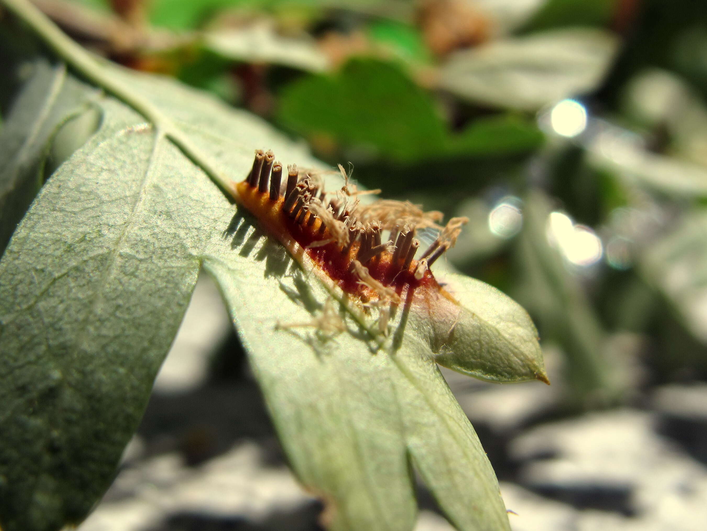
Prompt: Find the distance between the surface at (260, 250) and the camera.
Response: Depth: 0.050 metres.

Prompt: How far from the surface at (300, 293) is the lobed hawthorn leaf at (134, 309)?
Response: Roughly 0.009 metres in a straight line.

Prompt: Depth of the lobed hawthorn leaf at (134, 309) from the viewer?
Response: Roughly 0.048 metres from the viewpoint.

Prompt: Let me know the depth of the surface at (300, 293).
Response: Maybe 0.048 metres.

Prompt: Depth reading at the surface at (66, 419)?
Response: Its depth is about 0.046 metres.

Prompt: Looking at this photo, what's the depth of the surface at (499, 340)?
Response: Looks like 0.049 metres.

